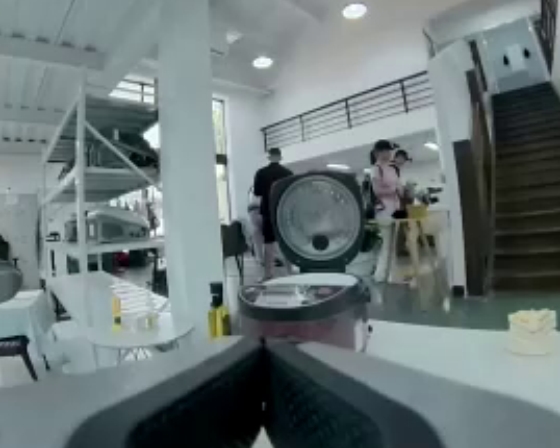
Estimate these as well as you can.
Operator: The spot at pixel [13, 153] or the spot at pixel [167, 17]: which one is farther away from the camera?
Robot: The spot at pixel [13, 153] sits farther back.
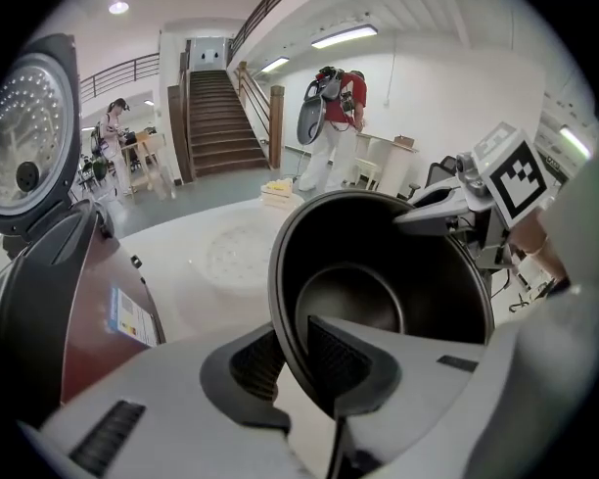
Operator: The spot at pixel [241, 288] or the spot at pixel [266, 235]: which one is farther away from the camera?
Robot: The spot at pixel [266, 235] sits farther back.
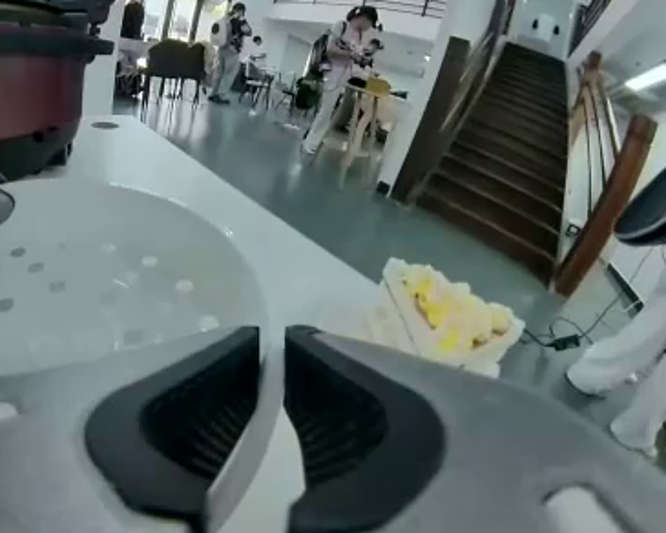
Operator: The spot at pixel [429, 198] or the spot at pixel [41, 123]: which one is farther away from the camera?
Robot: The spot at pixel [429, 198] sits farther back.
